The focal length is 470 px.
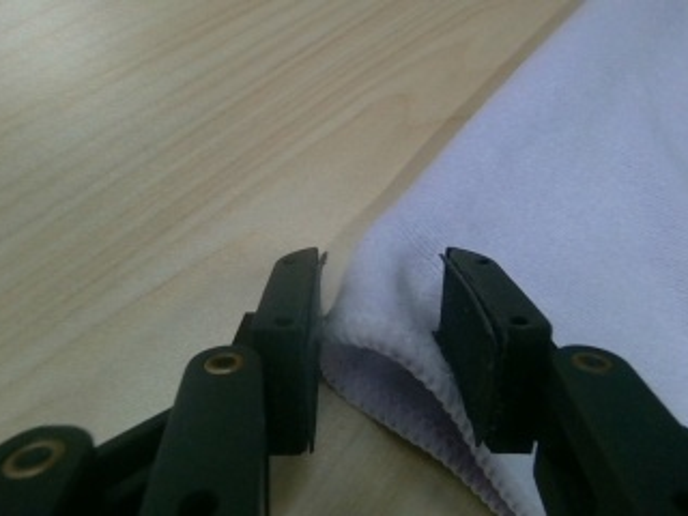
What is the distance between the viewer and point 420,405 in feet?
0.312

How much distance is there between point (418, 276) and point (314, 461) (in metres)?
0.049

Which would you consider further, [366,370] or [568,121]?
[568,121]

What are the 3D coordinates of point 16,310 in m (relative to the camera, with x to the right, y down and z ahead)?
(-0.076, 0.012, 0.107)

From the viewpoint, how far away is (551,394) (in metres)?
0.068

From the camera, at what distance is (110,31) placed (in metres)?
0.148

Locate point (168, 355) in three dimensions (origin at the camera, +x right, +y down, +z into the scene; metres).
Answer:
(-0.041, 0.023, 0.109)

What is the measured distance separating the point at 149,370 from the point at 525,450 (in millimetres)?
81

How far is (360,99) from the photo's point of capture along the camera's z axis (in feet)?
0.511

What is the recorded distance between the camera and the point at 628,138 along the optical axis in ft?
0.555

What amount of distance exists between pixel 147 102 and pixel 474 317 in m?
0.115

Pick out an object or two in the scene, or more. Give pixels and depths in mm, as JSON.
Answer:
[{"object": "towel", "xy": [635, 162], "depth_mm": 165}]

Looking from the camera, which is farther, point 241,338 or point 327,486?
point 327,486

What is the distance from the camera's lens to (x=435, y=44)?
175 millimetres

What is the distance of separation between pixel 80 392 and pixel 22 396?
0.012 meters

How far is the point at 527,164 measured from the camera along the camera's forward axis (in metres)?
0.151

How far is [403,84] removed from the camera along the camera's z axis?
162 millimetres

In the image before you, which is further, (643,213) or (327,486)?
(643,213)
